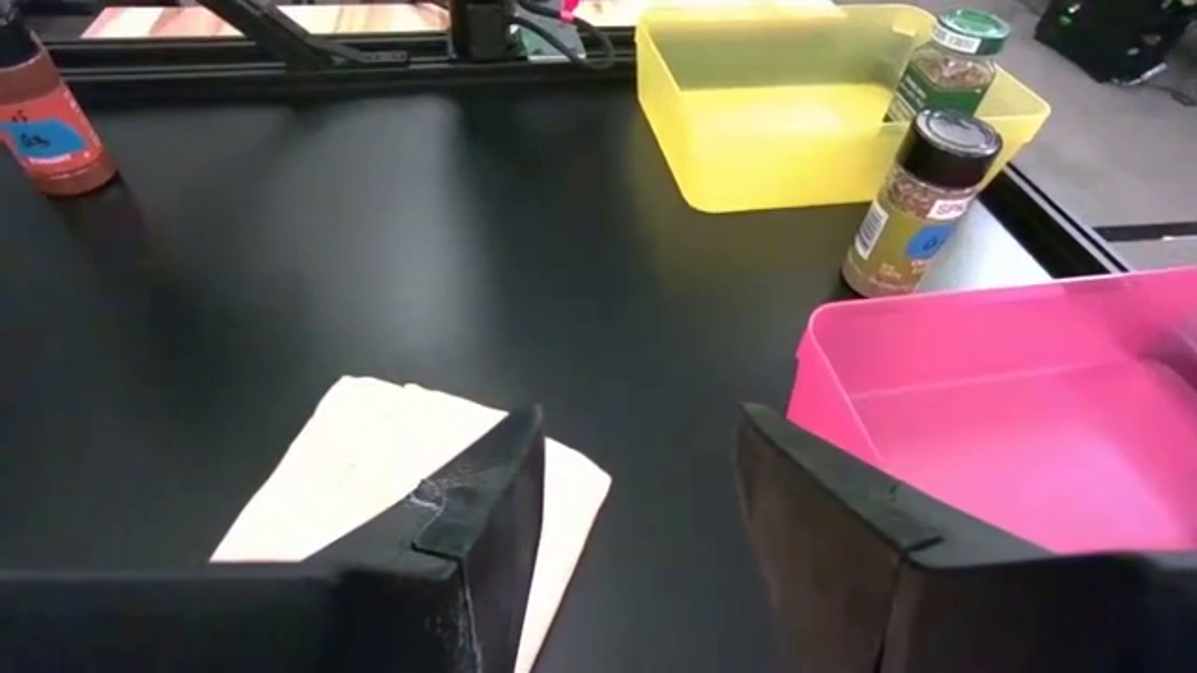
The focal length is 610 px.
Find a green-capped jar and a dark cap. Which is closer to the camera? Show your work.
Green-capped jar: at (949, 73), depth: about 39.5 cm
Dark cap: at (949, 150), depth: about 29.4 cm
Comparison: 29.4 < 39.5
Closer: dark cap
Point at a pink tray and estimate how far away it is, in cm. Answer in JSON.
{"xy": [1007, 393], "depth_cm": 32.6}
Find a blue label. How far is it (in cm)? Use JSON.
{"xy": [924, 243], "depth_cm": 33.2}
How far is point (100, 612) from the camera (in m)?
0.035
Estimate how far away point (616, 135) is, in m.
0.479
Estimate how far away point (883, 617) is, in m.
0.062
